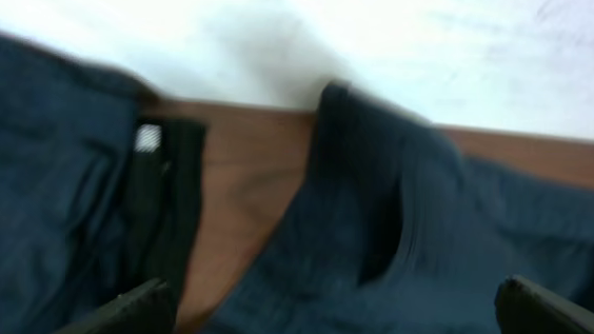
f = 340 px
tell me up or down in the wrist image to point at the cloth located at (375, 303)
down
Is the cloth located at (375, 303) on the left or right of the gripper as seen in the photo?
right
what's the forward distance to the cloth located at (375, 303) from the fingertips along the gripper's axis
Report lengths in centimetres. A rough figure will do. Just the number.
14
